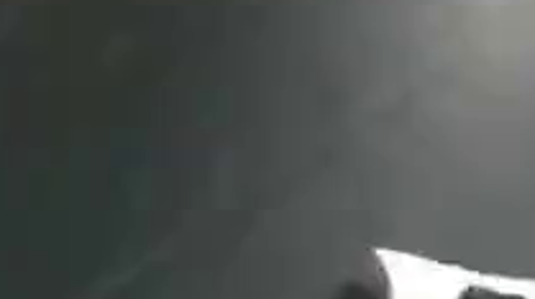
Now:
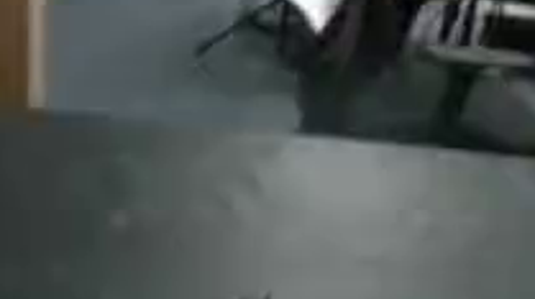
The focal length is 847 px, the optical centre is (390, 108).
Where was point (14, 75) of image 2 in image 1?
out of view
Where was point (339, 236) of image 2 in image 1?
out of view
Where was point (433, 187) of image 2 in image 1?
out of view
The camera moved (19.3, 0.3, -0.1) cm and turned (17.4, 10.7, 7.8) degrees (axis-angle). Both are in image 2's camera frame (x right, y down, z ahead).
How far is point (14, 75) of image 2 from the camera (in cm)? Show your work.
Match in image 1: out of view, so can't triangulate
Depth ≈ 101.1 cm
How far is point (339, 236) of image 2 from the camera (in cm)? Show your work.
Match in image 1: out of view, so can't triangulate
Depth ≈ 46.0 cm
